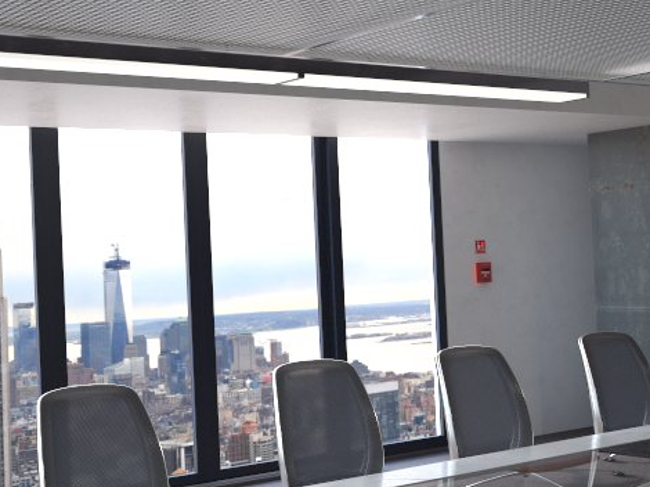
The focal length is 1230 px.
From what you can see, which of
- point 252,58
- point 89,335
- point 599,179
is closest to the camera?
point 252,58

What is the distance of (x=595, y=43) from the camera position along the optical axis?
4.35 meters

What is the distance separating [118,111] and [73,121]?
502mm

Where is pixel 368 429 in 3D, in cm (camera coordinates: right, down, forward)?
(19, 79, 520)

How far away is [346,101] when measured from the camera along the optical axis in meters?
7.34

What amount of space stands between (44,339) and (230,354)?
1.45 meters

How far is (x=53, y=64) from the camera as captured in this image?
5.10 m

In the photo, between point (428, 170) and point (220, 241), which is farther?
point (428, 170)

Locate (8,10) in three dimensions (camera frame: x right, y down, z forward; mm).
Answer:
(-875, -646, 3411)

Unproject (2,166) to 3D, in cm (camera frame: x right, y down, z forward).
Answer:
(-210, -50, 802)

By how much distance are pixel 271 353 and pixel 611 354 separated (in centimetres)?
358

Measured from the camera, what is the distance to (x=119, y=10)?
347 centimetres

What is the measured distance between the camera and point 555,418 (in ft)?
35.5

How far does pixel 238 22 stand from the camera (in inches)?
146

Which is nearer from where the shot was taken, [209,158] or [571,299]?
[209,158]

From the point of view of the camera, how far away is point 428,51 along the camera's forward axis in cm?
437

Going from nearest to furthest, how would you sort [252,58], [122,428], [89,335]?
[122,428] → [252,58] → [89,335]

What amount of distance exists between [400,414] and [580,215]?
2699mm

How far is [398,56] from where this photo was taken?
4.44 meters

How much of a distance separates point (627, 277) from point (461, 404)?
4.60 meters

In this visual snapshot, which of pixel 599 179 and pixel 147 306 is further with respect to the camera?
pixel 599 179

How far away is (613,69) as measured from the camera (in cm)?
499

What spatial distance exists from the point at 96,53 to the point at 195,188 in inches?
147
